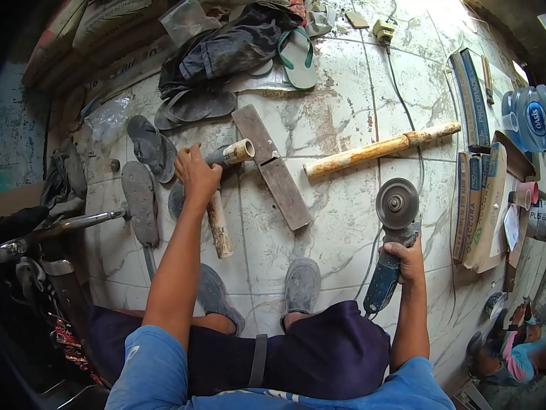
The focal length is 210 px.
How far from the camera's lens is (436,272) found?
1.927ft

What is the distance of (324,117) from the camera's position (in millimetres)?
535

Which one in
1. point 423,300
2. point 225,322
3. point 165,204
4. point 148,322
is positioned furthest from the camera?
point 165,204

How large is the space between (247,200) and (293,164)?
15.8cm

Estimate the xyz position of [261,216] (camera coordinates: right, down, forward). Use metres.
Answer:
(-0.032, 0.032, 0.576)

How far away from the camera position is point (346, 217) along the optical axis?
568 mm

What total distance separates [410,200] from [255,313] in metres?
0.570

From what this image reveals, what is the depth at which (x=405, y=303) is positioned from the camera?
33.3cm

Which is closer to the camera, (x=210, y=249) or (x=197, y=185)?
(x=197, y=185)

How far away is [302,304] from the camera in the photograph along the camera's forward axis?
0.534 m

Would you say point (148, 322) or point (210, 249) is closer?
point (148, 322)

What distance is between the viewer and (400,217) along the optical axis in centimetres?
33.0

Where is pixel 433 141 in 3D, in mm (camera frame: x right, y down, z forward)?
(521, -215, 520)

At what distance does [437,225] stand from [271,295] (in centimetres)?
61.8

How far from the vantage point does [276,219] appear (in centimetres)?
57.6

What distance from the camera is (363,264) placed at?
0.583 m

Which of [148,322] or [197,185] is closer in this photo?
[148,322]

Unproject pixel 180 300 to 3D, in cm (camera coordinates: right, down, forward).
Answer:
(-14.9, 14.8, 28.4)

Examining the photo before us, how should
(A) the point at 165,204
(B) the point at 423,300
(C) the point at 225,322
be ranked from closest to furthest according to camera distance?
(B) the point at 423,300 → (C) the point at 225,322 → (A) the point at 165,204

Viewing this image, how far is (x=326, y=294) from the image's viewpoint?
1.993 feet

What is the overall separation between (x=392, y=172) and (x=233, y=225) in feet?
1.609

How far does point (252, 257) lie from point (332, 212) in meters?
0.261

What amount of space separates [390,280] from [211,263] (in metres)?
0.485
